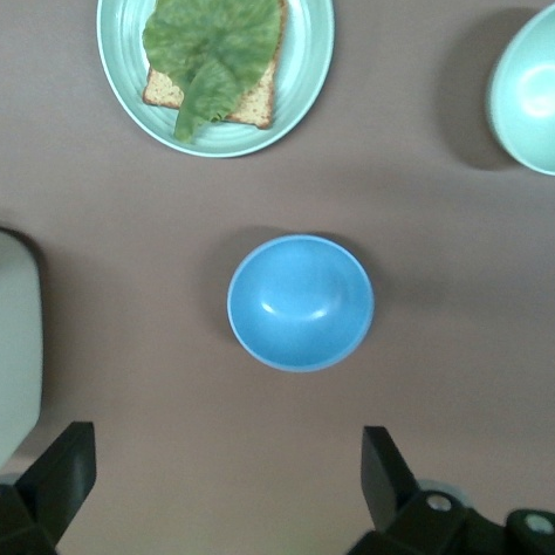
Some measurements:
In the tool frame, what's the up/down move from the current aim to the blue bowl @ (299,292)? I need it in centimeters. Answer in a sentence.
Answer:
Shift 2.2 centimetres up to line up.
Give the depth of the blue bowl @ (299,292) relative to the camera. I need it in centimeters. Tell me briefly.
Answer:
46.4 centimetres or so.
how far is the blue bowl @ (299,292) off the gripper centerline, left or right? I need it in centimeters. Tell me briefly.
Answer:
Roughly 5.2 centimetres right for the blue bowl @ (299,292).
